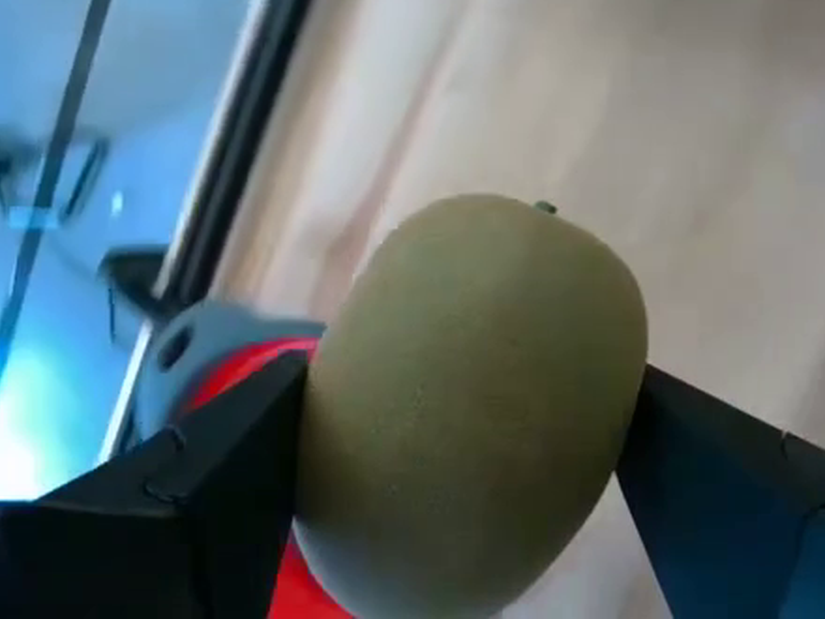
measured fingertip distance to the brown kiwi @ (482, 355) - 2.6cm
